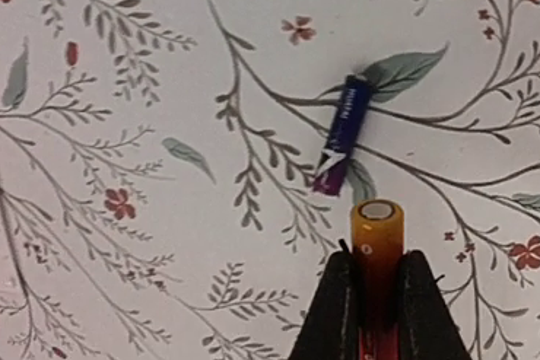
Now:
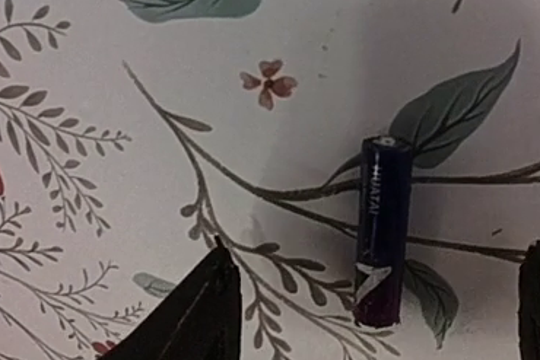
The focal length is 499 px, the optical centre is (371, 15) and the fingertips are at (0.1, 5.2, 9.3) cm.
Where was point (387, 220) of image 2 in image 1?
[350, 125]
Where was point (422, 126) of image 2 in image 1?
[381, 76]
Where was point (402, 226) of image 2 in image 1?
[355, 134]
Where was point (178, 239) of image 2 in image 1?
[207, 118]
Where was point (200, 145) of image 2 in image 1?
[244, 57]
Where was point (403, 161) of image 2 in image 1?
[367, 93]
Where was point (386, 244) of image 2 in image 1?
[347, 138]
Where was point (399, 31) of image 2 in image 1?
[382, 18]
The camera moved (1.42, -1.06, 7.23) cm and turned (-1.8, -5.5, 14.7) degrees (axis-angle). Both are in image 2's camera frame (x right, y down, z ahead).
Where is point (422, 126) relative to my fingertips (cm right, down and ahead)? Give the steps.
Same point in image 1: (381, 76)
Lens distortion: small
Without the rotation = (381, 76) rotated by (1.8, 5.5, -14.7) degrees = (442, 50)
Shift in y = 50 − 126 = -76 px
Pixels from centre = 50 − 15 = 35 px
Depth = (focal length × move down − pixels from centre × move ahead) ÷ shift = (499 × (-1.06) − 35 × 7.23) ÷ (-76) = (-528.94 − 253.05) ÷ (-76) = -781.99 ÷ (-76) = 10.3 cm
Right of the camera = (x − centre x) × depth ÷ focal length = (422 − 371) × 10.3 ÷ 499 = 1.1 cm
Down from the camera = (y − centre y) × depth ÷ focal length = (126 − 15) × 10.3 ÷ 499 = 2.3 cm
Offset = (right, down, depth) − fingertips = (1.1, 2.3, 10.3) − (0.1, 5.2, 9.3) = (1.0, -2.9, 1.0) cm
Between the fingers? no
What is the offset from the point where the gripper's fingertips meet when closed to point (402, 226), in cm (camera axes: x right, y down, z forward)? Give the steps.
Same point in image 1: (355, 134)
Lens distortion: too large to triangulate
Estimated depth ≈ 9.3 cm
Right of the camera ≈ 0.6 cm
Down from the camera ≈ 4.2 cm
Offset = (right, down, depth) − fingertips = (0.6, 4.2, 9.3) − (0.1, 5.2, 9.3) = (0.5, -1.0, 0.0) cm
Between the fingers? yes
